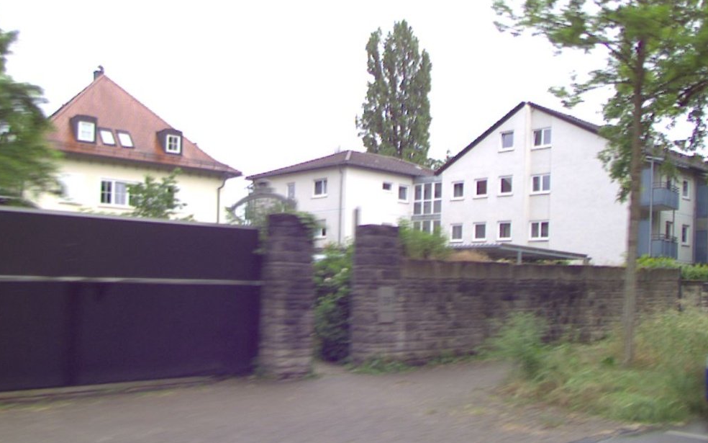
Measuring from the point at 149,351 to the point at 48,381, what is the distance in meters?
1.30

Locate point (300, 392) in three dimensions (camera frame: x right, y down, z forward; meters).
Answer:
(-0.66, 2.02, 8.61)

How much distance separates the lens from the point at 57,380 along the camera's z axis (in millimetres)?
7977

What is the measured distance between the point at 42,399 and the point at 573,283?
1094cm

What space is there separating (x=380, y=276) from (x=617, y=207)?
33.9 meters

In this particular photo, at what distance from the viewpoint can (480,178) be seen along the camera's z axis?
48.1 m

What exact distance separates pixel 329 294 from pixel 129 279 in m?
5.04

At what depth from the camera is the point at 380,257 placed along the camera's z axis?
36.7ft

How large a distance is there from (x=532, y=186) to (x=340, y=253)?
3414cm

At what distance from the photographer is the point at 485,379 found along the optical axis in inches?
400

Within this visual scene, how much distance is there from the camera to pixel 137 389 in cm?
856

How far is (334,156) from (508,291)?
39.6 m

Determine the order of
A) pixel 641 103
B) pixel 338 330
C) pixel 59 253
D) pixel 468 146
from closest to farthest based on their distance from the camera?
pixel 59 253
pixel 338 330
pixel 641 103
pixel 468 146

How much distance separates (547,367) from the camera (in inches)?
360

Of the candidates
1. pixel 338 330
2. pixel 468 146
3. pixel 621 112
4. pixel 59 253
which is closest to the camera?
pixel 59 253

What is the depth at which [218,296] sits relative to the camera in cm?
954

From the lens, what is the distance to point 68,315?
810 centimetres

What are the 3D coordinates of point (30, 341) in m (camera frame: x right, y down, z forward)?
(-3.69, 1.31, 7.83)

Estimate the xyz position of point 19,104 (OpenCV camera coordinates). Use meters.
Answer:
(-4.93, -1.65, 10.33)

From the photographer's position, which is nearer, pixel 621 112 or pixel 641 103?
pixel 621 112

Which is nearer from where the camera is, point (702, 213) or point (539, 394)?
point (539, 394)

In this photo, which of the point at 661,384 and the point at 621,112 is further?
the point at 621,112

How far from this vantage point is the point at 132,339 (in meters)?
8.65
